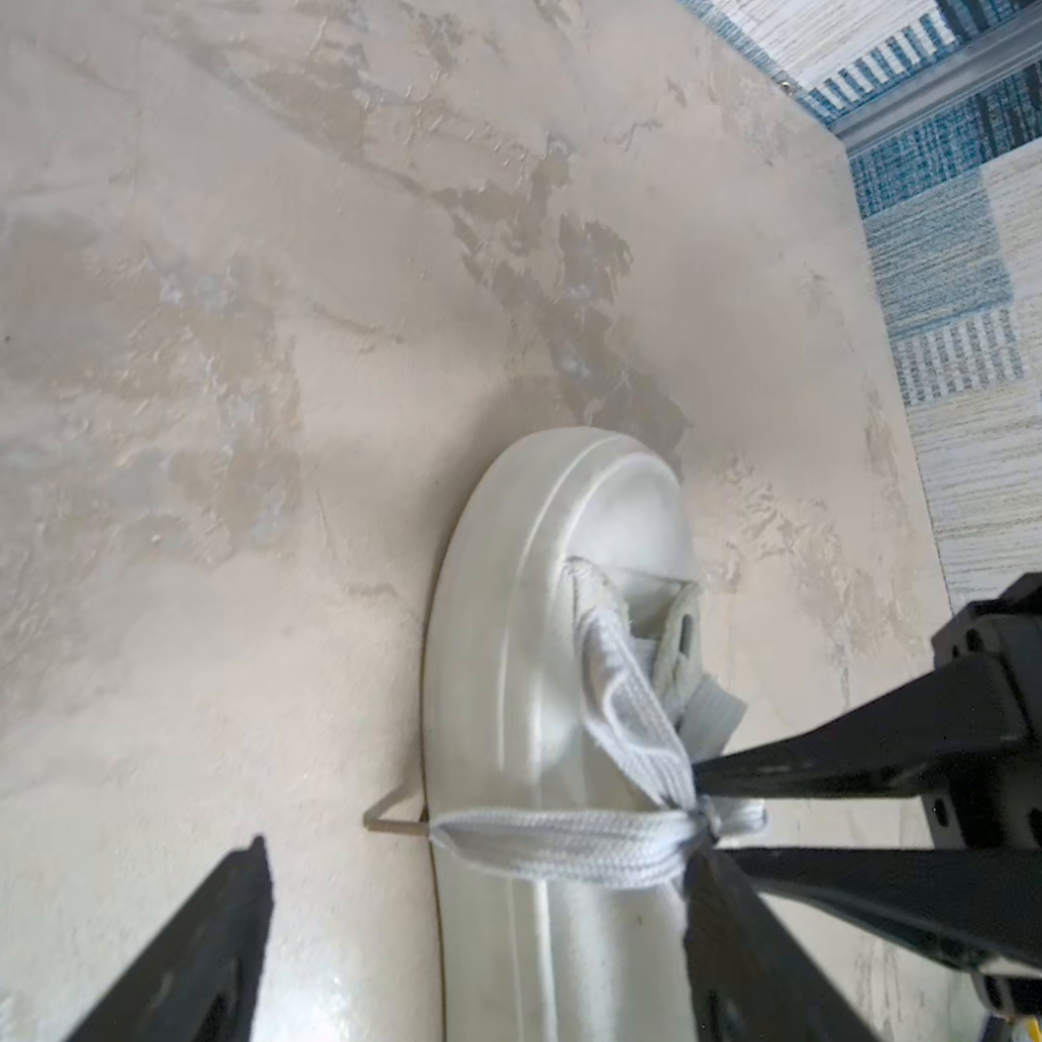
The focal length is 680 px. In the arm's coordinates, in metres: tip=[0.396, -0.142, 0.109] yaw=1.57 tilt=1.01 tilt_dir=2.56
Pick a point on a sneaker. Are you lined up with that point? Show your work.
Sneaker: pixel (491, 671)
Going straight down, the gripper lands at: (205, 834)
Gap right in the picture ≈ 0.065 m
Gap up in the picture ≈ 0.037 m
Picture right, in the arm's axes = (cos(yaw), sin(yaw)) = (cos(1.57), sin(1.57)) = (0.001, 1.000)
Picture up, in the arm's axes = (-sin(yaw), cos(yaw)) = (-1.000, 0.001)
Move = gap right · picture right + gap up · picture up = 0.065 · (0.001, 1.000) + 0.037 · (-1.000, 0.001) = (-0.037, 0.065) m
New position = tip + move = (0.396, -0.142) + (-0.037, 0.065) = (0.359, -0.077) m
Distance to move = √((-0.037)² + 0.065²) = 0.075 m
Lined up (within 0.02 m)? 0.075 ≥ 0.02, so no
